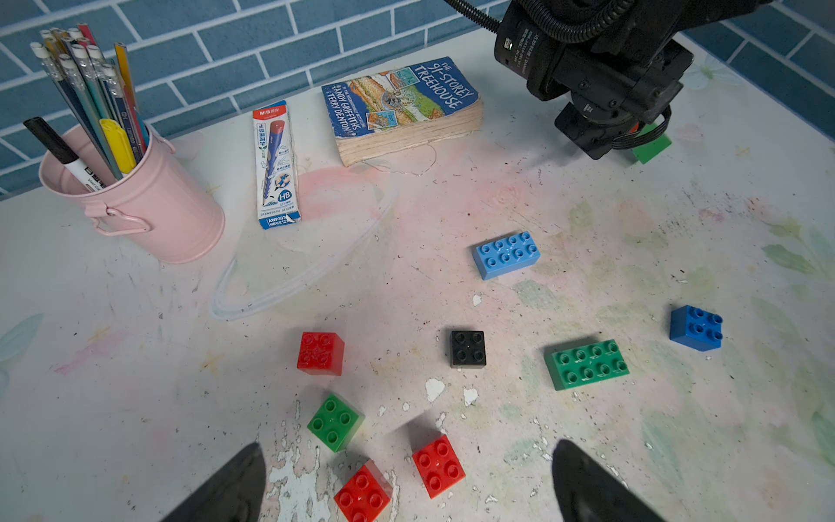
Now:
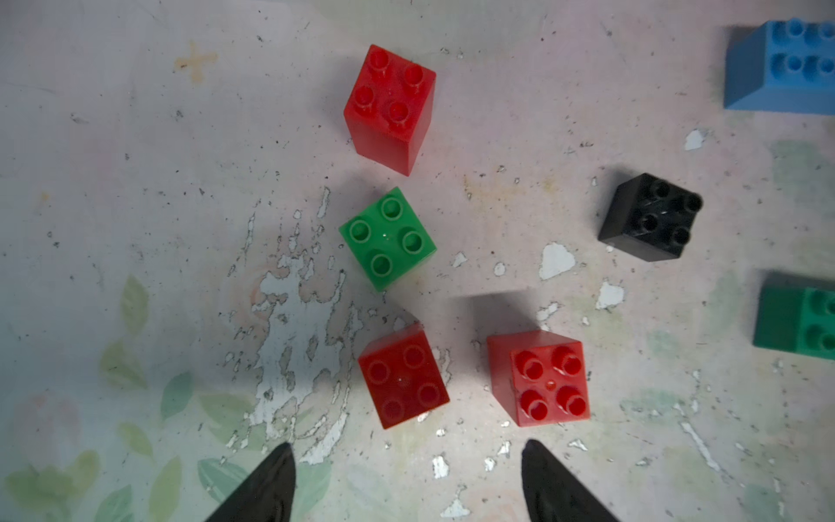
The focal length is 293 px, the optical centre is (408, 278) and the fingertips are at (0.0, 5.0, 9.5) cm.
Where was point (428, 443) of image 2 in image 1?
out of view
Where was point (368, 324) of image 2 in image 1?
[340, 474]
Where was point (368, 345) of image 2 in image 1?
[341, 488]
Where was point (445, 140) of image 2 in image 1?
[355, 348]
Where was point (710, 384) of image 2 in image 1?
[546, 423]
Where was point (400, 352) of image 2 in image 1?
[354, 482]
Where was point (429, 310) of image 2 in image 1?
[374, 449]
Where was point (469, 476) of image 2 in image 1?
out of view
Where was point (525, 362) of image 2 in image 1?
[419, 458]
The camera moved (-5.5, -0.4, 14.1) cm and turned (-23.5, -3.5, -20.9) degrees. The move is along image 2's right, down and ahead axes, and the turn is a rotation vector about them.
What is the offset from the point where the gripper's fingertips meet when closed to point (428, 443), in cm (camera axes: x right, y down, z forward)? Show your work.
Same point in image 1: out of view, so can't triangulate
Estimated depth ≈ 16.3 cm
Right of the camera ≈ 1.1 cm
Down from the camera ≈ 8.5 cm
Offset = (right, down, depth) - fingertips = (1.1, 8.5, 16.3) - (0.0, 5.0, 9.5) = (1.1, 3.5, 6.8) cm
Is that point where the fingertips would close? no
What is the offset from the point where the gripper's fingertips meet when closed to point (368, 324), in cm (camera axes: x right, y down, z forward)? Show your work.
Same point in image 1: (340, 474)
Lens distortion: small, but non-square pixels can throw off triangulation
Estimated depth ≈ 16.5 cm
Right of the camera ≈ -2.2 cm
Down from the camera ≈ 2.4 cm
Offset = (right, down, depth) - fingertips = (-2.2, 2.4, 16.5) - (0.0, 5.0, 9.5) = (-2.2, -2.6, 7.0) cm
Is that point where the fingertips would close? no
